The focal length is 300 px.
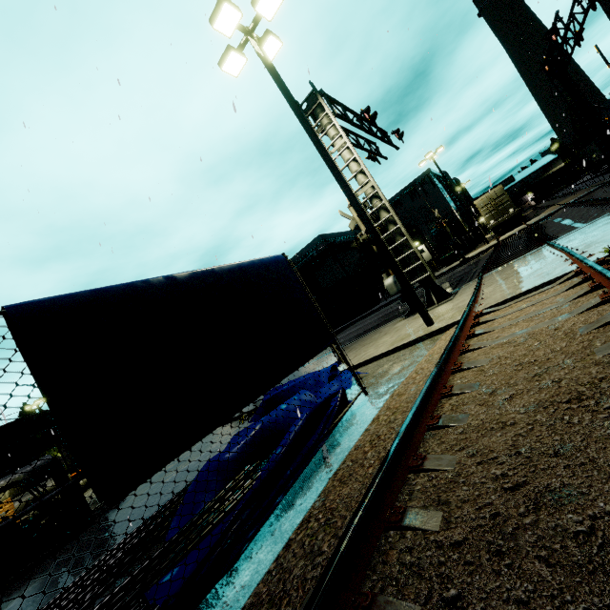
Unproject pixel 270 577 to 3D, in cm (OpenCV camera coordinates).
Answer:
(-29, 225, 253)

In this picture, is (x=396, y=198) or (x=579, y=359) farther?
(x=396, y=198)

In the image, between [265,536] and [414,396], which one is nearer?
[265,536]

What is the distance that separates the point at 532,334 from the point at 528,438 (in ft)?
7.82

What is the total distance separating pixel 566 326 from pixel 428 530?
321 centimetres

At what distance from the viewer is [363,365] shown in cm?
864

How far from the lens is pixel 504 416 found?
104 inches

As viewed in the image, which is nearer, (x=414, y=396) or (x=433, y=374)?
(x=433, y=374)

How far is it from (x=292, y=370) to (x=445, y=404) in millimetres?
2101

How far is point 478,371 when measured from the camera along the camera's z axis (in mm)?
3855

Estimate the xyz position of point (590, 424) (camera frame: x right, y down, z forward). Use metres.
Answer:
(1.92, 0.81, 2.05)

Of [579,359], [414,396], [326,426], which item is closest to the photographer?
[579,359]

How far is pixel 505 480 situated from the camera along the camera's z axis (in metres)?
2.00

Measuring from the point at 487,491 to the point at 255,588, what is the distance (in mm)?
2025

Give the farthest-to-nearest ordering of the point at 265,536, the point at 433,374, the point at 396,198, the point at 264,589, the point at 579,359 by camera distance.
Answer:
the point at 396,198
the point at 433,374
the point at 265,536
the point at 579,359
the point at 264,589

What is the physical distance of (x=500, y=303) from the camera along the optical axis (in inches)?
253

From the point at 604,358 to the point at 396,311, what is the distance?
1723 centimetres

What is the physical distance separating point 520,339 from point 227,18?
1023cm

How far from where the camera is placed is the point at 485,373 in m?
3.70

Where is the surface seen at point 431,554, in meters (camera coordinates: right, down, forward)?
(0.74, 1.46, 1.79)

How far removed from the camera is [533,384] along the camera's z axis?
2.89m

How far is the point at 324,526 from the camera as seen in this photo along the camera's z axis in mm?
2652

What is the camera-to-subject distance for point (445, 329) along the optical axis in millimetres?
7176
